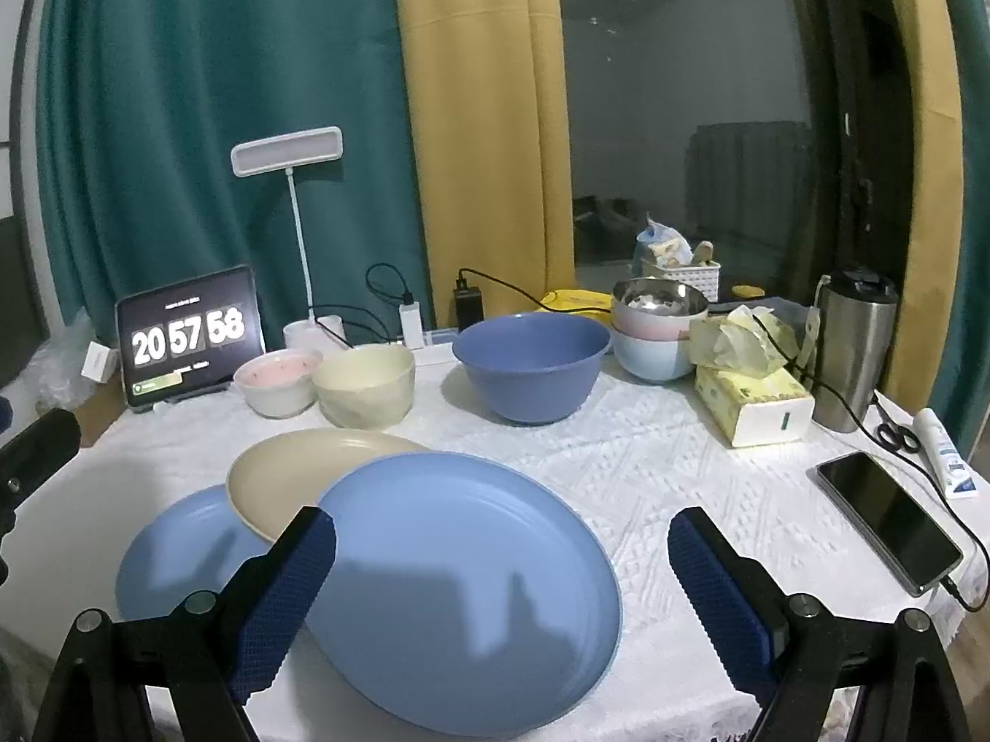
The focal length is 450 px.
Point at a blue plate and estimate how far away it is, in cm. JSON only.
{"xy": [467, 606], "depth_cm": 23.9}
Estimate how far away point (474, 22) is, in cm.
44.7
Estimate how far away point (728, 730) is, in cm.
17.0
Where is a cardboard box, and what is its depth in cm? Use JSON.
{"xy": [759, 411], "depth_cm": 36.8}
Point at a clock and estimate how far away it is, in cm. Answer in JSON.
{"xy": [191, 333], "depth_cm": 56.4}
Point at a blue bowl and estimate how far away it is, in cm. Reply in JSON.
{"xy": [527, 385], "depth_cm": 41.1}
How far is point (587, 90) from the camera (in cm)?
78.1
